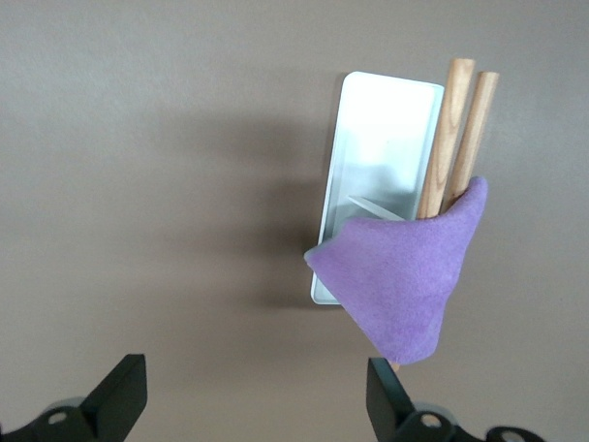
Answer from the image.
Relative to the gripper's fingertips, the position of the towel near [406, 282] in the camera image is higher.
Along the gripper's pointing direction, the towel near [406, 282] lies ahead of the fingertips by 12 centimeters.
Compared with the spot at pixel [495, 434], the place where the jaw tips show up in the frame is higher.
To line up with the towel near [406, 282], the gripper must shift right.
